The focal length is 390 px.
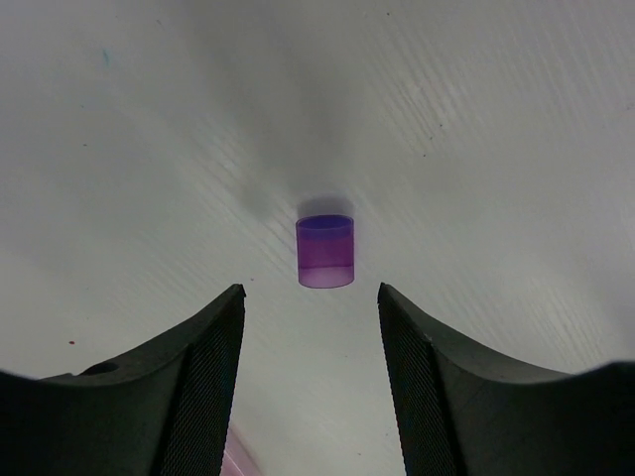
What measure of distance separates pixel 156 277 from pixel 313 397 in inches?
4.72

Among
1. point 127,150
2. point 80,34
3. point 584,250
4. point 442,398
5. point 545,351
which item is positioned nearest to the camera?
point 442,398

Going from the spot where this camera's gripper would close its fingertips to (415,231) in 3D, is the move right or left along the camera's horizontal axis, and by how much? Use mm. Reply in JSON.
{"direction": "right", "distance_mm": 49}

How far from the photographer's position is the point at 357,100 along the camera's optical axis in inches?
6.16

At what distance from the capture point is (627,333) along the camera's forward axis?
0.714ft

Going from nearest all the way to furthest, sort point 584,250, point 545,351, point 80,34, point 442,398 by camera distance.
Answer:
point 442,398, point 80,34, point 584,250, point 545,351

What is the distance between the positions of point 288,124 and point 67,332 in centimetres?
17.0

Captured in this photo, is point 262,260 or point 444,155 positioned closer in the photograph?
point 444,155

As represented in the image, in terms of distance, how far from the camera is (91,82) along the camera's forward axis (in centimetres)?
15.3

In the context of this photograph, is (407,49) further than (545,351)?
No

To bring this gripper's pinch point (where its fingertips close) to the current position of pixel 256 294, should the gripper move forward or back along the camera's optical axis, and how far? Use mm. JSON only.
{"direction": "forward", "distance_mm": 53}

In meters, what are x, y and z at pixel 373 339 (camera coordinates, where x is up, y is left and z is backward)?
(-0.056, -0.033, -0.218)

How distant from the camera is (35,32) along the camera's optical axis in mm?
144

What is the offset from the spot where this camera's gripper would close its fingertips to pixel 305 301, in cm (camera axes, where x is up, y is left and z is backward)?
(-1.2, 0.3, -5.6)

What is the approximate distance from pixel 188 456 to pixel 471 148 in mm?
153

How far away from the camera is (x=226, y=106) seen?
0.516 feet

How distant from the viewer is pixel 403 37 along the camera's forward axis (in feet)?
0.478

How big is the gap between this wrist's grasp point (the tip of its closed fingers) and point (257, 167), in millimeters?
61

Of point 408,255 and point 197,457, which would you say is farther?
point 408,255

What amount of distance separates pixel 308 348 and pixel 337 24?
0.532 ft

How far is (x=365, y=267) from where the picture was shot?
19.5 cm

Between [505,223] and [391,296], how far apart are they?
8.9 centimetres

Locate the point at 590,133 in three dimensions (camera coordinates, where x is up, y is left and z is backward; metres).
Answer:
(0.045, -0.117, -0.164)

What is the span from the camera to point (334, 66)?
15.0 cm

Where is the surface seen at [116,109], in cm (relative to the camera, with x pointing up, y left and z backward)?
(5.3, 8.1, -15.8)

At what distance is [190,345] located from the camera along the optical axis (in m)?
0.088

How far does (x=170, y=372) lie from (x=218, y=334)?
0.114 feet
